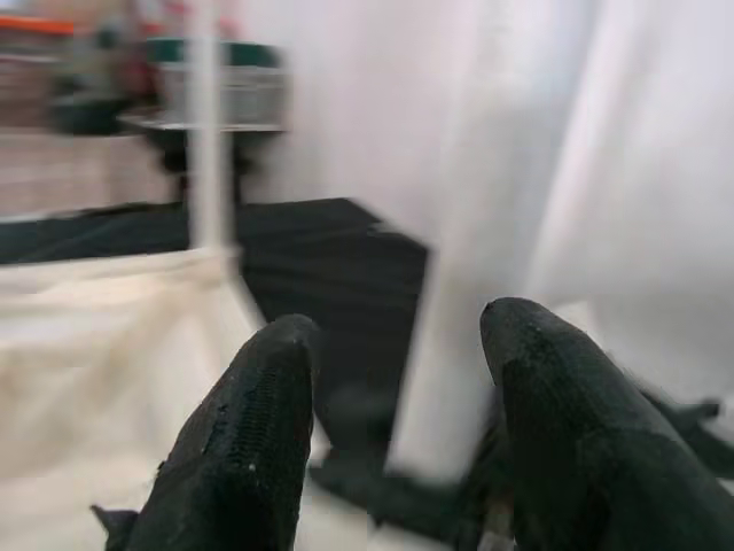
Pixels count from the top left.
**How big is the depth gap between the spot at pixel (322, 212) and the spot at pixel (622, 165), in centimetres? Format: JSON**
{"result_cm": 38.3}

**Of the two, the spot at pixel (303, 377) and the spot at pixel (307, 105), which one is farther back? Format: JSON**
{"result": "spot at pixel (307, 105)"}

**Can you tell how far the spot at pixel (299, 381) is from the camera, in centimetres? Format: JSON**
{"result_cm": 7.6}

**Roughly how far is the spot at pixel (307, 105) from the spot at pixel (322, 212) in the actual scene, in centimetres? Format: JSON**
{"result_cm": 20.3}

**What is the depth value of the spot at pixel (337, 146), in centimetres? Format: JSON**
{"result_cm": 83.5}

